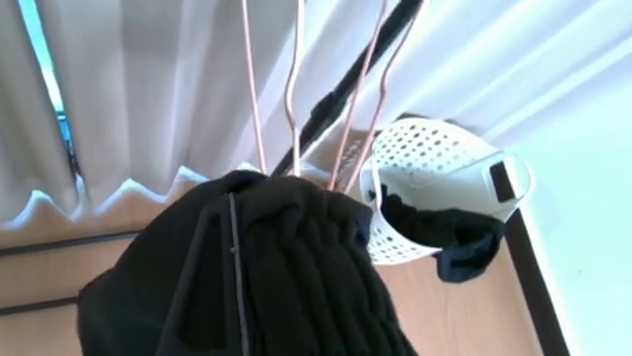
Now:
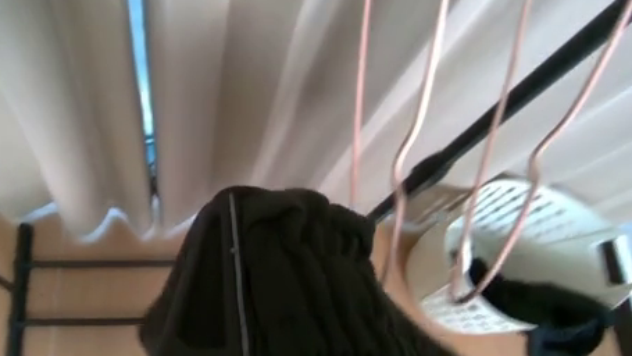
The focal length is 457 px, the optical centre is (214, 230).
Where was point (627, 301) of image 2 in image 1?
[515, 213]
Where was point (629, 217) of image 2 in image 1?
[512, 141]
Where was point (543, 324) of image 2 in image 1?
[449, 246]
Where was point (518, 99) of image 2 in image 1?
[389, 39]
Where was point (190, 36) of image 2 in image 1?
[83, 3]
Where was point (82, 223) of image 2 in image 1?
[4, 209]
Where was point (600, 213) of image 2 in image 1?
[488, 140]
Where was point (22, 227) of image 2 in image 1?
out of view
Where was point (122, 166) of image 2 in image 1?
[37, 144]
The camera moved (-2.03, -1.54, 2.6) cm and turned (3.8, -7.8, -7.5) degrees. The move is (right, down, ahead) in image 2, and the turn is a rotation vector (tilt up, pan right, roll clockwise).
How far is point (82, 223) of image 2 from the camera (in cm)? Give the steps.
Match in image 1: (4, 209)
Lens distortion: small
Without the rotation = (4, 209) rotated by (-3.8, 7.8, 7.5) degrees = (78, 218)
Shift in y = 218 - 223 = -5 px, too small to triangulate
Depth: about 126.9 cm
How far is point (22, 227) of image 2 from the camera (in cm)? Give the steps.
Match in image 1: out of view, so can't triangulate
Depth: about 133.7 cm
